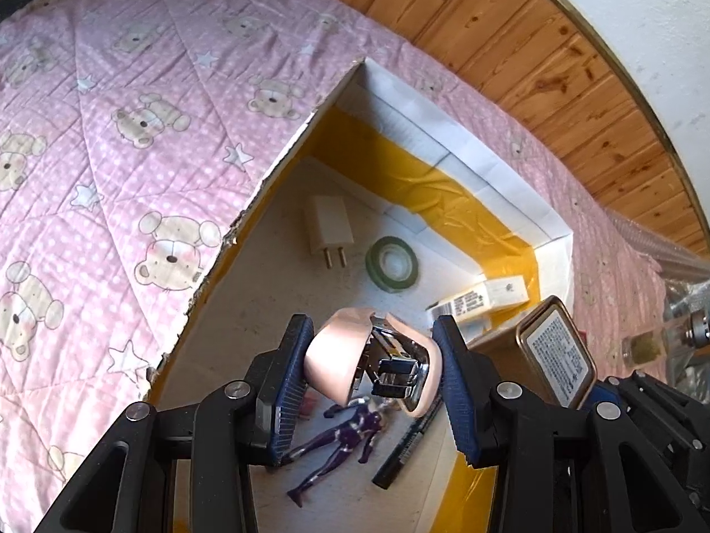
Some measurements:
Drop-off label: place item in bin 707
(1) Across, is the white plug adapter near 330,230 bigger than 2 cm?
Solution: yes
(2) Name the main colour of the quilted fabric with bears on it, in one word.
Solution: Pink
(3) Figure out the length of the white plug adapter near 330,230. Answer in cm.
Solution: 5.2 cm
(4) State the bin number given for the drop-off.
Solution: Bin 707
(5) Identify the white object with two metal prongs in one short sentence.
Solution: It is a plug adapter.
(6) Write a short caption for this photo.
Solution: Robot gripper holding an object above a box
